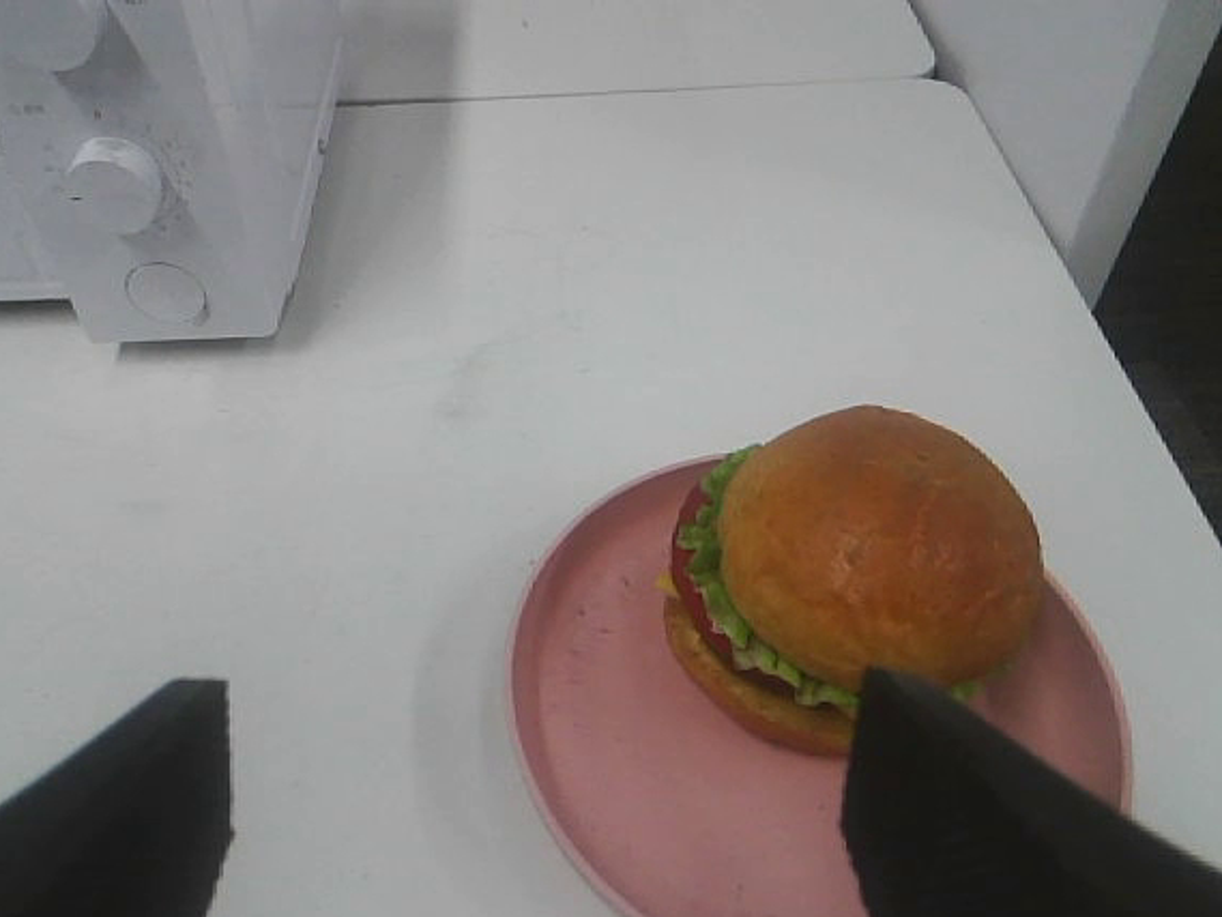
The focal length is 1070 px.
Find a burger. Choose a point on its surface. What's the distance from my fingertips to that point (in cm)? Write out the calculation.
Where the fingertips would meet: pixel (540, 752), depth: about 12.0 cm
Burger: pixel (857, 576), depth: about 32.3 cm
Ahead = object depth - fingertip depth = 32.3 - 12.0 = 20.3 cm
Right of the fingertips: about 9.6 cm
Down from the fingertips: about 0.0 cm
Total distance = sqrt(ahead^2 + right^2 + down^2) = sqrt(20.3^2 + 9.6^2 + 0.0^2) = 22.5 cm
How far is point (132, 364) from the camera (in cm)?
53.8
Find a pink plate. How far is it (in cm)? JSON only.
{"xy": [606, 752], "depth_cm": 38.3}
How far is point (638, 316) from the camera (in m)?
0.55
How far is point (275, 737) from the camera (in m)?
0.40
